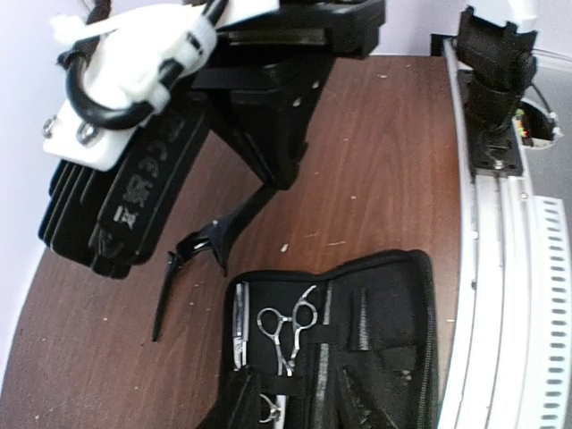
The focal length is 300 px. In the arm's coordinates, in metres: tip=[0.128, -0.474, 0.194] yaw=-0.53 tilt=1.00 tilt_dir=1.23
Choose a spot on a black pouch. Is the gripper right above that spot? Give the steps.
Black pouch: pixel (366, 365)
Spot straight below the gripper: (353, 384)
Gap right in the picture ≈ 0.015 m
Gap up in the picture ≈ 0.014 m
Picture right, in the arm's axes = (cos(yaw), sin(yaw)) = (cos(-0.53), sin(-0.53)) = (0.863, -0.506)
Picture up, in the arm's axes = (-sin(yaw), cos(yaw)) = (0.506, 0.863)
Move = gap right · picture right + gap up · picture up = 0.015 · (0.863, -0.506) + 0.014 · (0.506, 0.863) = (0.020, 0.004) m
Goal = tip + move = (0.128, -0.474) + (0.020, 0.004) = (0.148, -0.470) m
Distance to move = √(0.020² + 0.004²) = 0.02040 m
Lined up (within 0.02 m)? 0.02040 ≥ 0.02, so no
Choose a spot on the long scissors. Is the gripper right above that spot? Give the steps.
Long scissors: pixel (277, 413)
Spot straight below the gripper: (353, 384)
Gap right in the picture ≈ -0.067 m
Gap up in the picture ≈ -0.026 m
Picture right, in the arm's axes = (cos(yaw), sin(yaw)) = (cos(-0.53), sin(-0.53)) = (0.863, -0.506)
Picture up, in the arm's axes = (-sin(yaw), cos(yaw)) = (0.506, 0.863)
Move = gap right · picture right + gap up · picture up = -0.067 · (0.863, -0.506) + (-0.026) · (0.506, 0.863) = (-0.071, 0.011) m
Goal = tip + move = (0.128, -0.474) + (-0.071, 0.011) = (0.057, -0.463) m
Distance to move = √((-0.071)² + 0.011²) = 0.072 m
Lined up (within 0.02 m)? 0.072 ≥ 0.02, so no
